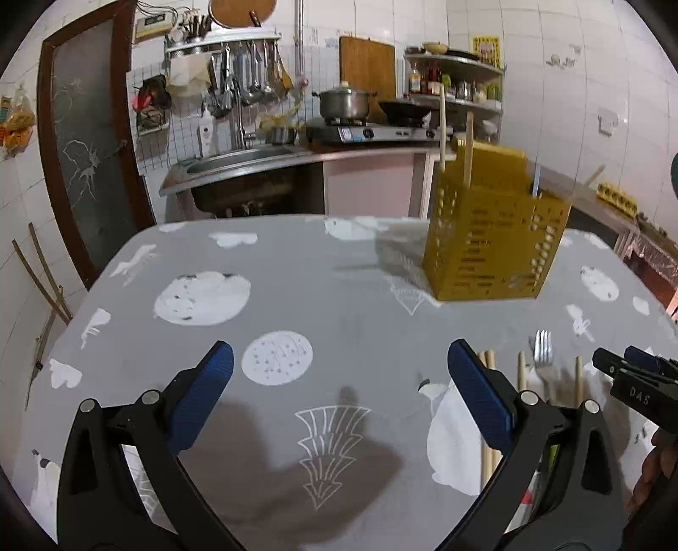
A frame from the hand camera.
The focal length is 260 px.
Depth of the point at (316, 413) from the viewer? Answer: About 17.0 cm from the camera.
depth of the point at (358, 58) Answer: That's 124.4 cm.
Tell me which of the point at (234, 123) and the point at (304, 232) sits nearer to the lens. Answer: The point at (304, 232) is closer to the camera.
In this picture, how far from the camera is the point at (376, 293)? Answer: It's 28.0 cm away.
Depth estimate for the point at (415, 330), please. Answer: Around 23.7 cm.
What's the distance between the point at (304, 232) and the point at (415, 330)? Answer: About 22.4 cm apart.
If you stretched a string from the point at (376, 293) straight to the point at (316, 413), how long would it be? Answer: Estimated: 14.7 cm.
Can you tell how far the point at (537, 333) is from the camera? Answer: Estimated at 21.9 cm.
